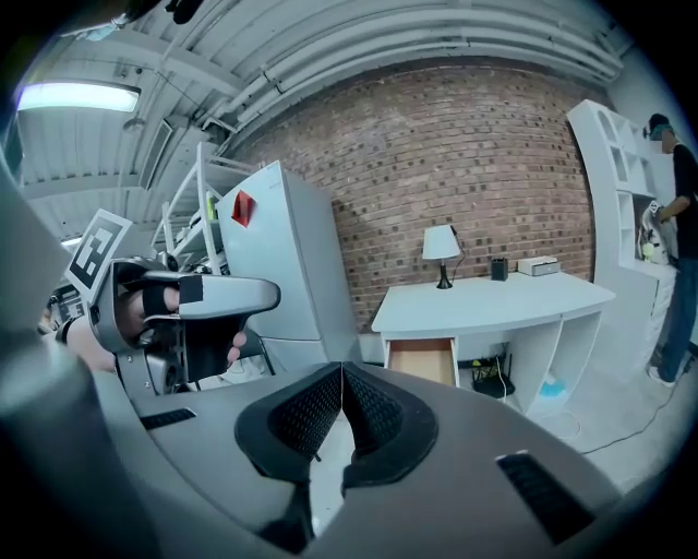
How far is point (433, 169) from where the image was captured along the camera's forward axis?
0.90 metres

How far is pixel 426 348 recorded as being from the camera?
713 millimetres

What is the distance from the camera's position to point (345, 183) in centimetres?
111.1

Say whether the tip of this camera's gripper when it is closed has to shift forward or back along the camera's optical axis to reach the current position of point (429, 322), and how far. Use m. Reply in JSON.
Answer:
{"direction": "forward", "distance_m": 0.498}

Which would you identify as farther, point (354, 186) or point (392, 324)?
point (354, 186)

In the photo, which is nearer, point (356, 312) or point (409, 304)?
point (409, 304)

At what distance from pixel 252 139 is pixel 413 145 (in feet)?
5.14

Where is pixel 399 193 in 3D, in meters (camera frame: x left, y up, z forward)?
(-0.358, 0.585, 1.013)

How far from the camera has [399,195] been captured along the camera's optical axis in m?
1.02

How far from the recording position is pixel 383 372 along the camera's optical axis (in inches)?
3.63

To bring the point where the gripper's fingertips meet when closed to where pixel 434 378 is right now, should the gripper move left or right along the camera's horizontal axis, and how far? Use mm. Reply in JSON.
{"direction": "right", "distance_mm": 393}

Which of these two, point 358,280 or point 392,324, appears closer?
point 392,324

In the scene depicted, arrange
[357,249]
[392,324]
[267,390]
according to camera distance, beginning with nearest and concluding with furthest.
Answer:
[267,390] < [392,324] < [357,249]

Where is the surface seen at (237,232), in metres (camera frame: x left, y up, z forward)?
(0.574, 0.255, 0.757)

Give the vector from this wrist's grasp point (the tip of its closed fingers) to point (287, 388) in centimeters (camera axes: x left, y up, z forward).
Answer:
(2.2, -0.1, -3.5)

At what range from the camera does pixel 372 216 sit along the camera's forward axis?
1.11m

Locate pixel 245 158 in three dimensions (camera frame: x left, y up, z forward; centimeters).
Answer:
(104.7, 126.5, 133.2)

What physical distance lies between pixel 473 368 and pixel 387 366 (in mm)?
923

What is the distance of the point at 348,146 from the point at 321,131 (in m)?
0.30

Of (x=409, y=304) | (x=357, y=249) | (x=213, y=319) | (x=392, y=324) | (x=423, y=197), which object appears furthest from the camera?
(x=357, y=249)

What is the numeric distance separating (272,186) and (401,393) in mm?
813

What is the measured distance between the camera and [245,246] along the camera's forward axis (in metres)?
0.76

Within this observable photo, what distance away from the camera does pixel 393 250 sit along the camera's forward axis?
3.690 ft

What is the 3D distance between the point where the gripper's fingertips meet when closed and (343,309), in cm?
99.6

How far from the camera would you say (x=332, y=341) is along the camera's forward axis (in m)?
0.89

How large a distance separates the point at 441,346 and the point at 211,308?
84.5 centimetres

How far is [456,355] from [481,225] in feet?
2.81
